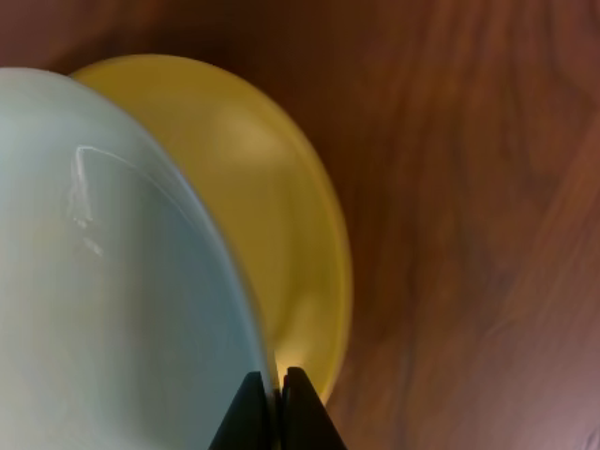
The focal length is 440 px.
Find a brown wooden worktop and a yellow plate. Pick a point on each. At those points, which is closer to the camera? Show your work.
Brown wooden worktop: pixel (514, 273), depth ≈ 14.6 cm
Yellow plate: pixel (281, 217), depth ≈ 17.2 cm
Depths: 14.6 < 17.2
Answer: brown wooden worktop
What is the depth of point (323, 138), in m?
0.172
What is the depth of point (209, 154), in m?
0.179
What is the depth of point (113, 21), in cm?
21.6
